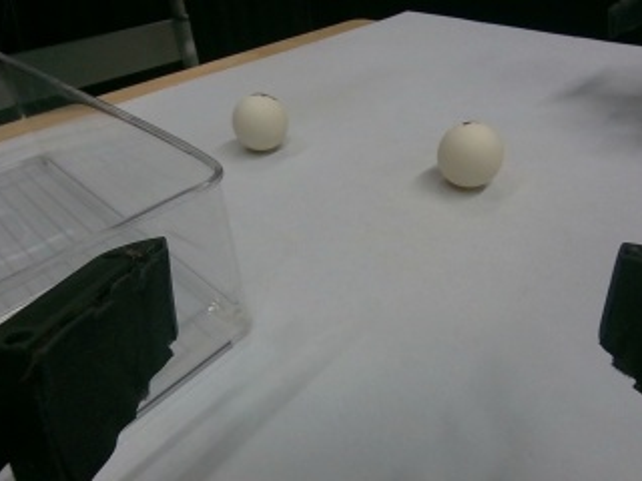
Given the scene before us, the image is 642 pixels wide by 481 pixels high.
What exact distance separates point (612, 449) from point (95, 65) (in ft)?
5.867

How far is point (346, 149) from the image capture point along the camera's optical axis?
1.055ft

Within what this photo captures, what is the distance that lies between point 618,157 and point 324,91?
0.836 ft

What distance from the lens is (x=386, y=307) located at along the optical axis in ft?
0.652

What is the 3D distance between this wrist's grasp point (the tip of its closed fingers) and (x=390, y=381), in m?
0.076

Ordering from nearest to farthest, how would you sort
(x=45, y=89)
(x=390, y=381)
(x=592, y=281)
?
1. (x=390, y=381)
2. (x=592, y=281)
3. (x=45, y=89)

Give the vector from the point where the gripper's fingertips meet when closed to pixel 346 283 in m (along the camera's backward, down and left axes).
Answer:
(-0.101, 0.015, 0.004)

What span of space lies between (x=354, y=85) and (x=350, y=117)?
0.077 metres

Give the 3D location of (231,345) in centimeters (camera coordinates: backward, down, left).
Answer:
(-18.8, 4.5, 3.8)

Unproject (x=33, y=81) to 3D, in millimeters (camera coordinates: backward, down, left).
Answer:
(-260, -93, 167)

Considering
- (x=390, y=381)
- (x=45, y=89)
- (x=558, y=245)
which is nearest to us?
(x=390, y=381)

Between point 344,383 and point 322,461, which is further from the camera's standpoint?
point 344,383

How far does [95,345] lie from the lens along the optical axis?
6.7cm

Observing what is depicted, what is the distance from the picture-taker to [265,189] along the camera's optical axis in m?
0.283

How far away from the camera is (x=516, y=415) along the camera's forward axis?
0.155 m

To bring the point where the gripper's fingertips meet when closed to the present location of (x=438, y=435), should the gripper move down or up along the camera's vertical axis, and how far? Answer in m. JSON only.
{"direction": "down", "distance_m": 0.063}

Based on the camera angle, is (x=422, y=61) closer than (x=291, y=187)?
No

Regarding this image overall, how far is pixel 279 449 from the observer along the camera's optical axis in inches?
5.97

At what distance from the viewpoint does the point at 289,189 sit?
281 mm

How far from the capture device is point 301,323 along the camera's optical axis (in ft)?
0.639

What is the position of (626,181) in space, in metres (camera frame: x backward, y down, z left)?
(-0.268, -0.038, -0.198)

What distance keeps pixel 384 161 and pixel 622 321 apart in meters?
0.237

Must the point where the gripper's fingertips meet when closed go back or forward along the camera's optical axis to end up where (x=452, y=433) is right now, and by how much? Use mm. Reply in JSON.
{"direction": "forward", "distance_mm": 39}

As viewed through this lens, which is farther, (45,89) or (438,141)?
(438,141)

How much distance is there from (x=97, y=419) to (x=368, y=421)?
0.110 metres

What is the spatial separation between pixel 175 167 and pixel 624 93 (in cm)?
40.2

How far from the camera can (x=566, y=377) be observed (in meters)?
0.165
